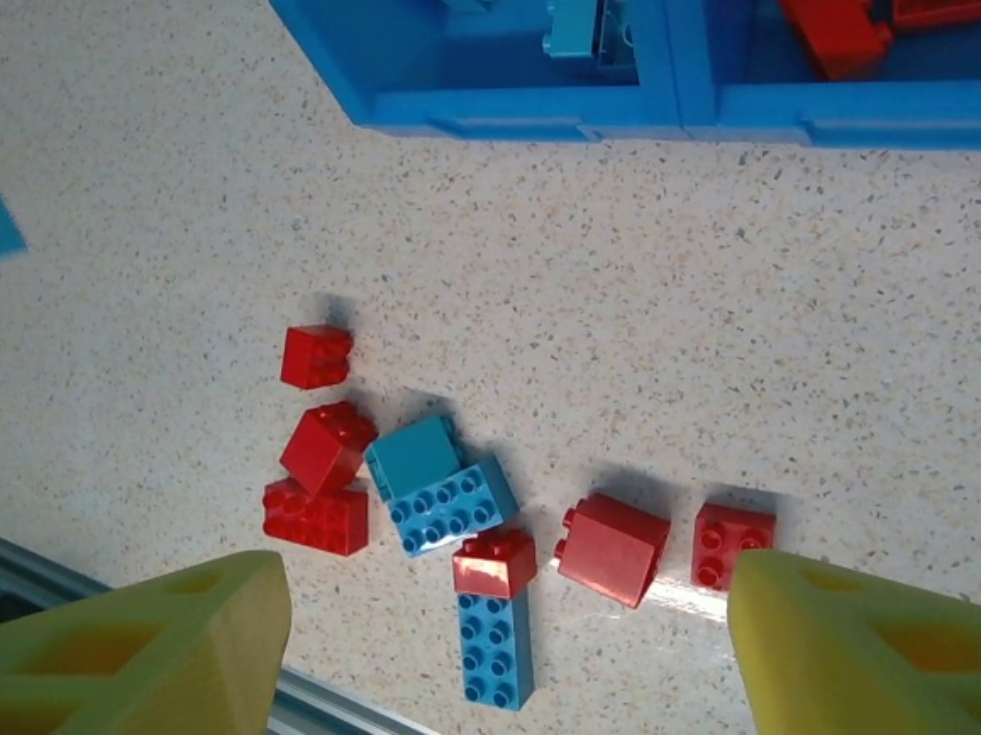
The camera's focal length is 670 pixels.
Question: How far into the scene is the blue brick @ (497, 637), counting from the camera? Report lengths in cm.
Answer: 33.1 cm

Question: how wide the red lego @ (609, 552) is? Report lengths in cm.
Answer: 4.0 cm

